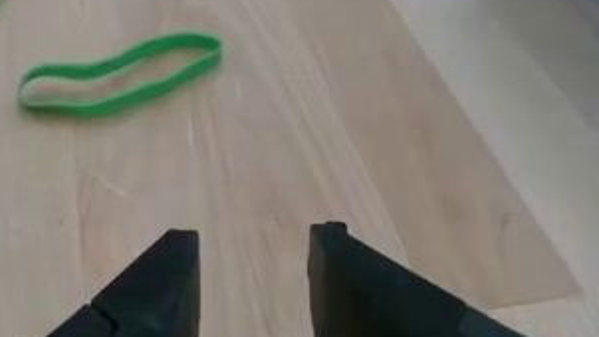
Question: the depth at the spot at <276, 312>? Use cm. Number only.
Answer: 17.9

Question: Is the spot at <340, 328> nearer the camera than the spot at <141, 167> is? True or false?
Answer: true

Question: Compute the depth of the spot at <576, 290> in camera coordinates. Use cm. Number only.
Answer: 21.0

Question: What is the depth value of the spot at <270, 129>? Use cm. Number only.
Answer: 22.5

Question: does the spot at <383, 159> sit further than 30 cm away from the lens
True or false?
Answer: false

